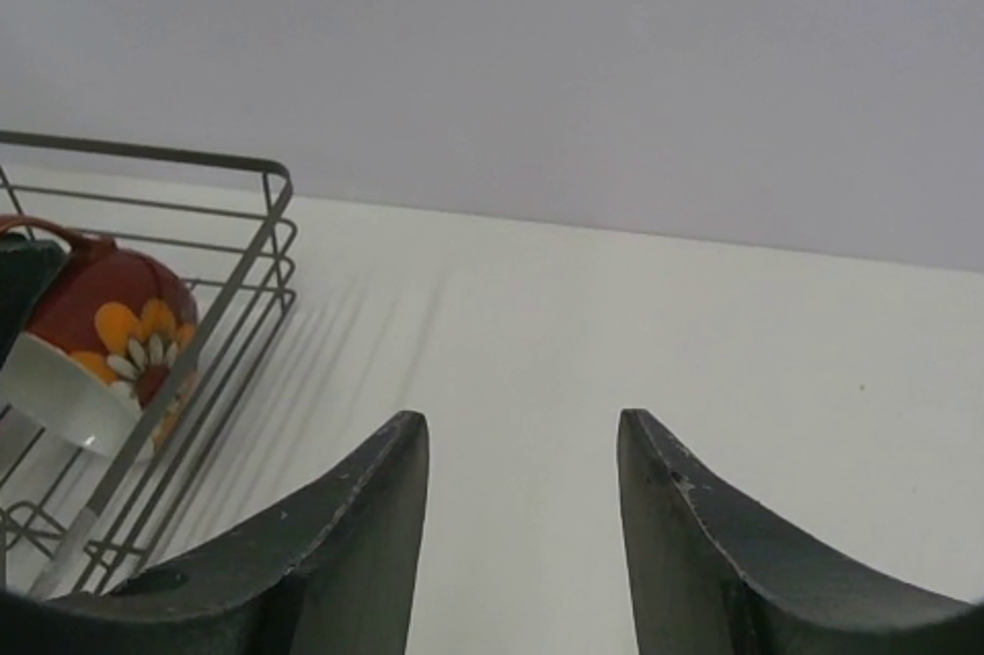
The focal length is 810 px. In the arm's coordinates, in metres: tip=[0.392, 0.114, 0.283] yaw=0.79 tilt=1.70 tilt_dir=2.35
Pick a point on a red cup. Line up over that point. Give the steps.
Red cup: pixel (101, 333)
Going straight down, the gripper lands: below the picture
Offset right in the picture ≈ -0.201 m
Offset up in the picture ≈ 0.175 m
Picture right, in the arm's axes = (cos(yaw), sin(yaw)) = (cos(0.79), sin(0.79)) = (0.704, 0.710)
Picture up, in the arm's axes = (-sin(yaw), cos(yaw)) = (-0.710, 0.704)
Move = offset right × picture right + offset up × picture up = -0.201 × (0.704, 0.710) + 0.175 × (-0.710, 0.704) = (-0.266, -0.020) m
Goal = tip + move = (0.392, 0.114) + (-0.266, -0.020) = (0.126, 0.094) m
Length of the move = √((-0.266)² + (-0.020)²) = 0.267 m
Lined up before the move (within 0.02 m)? 0.267 ≥ 0.02, so no
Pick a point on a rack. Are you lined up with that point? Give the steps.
Rack: pixel (194, 159)
Going straight down, the gripper lands: below the picture
Offset right in the picture ≈ -0.206 m
Offset up in the picture ≈ 0.330 m
Picture right, in the arm's axes = (cos(yaw), sin(yaw)) = (cos(0.79), sin(0.79)) = (0.704, 0.710)
Picture up, in the arm's axes = (-sin(yaw), cos(yaw)) = (-0.710, 0.704)
Move = offset right × picture right + offset up × picture up = -0.206 × (0.704, 0.710) + 0.330 × (-0.710, 0.704) = (-0.379, 0.086) m
Goal = tip + move = (0.392, 0.114) + (-0.379, 0.086) = (0.013, 0.200) m
Length of the move = √((-0.379)² + 0.086²) = 0.389 m
Lined up (within 0.02 m)? 0.389 ≥ 0.02, so no
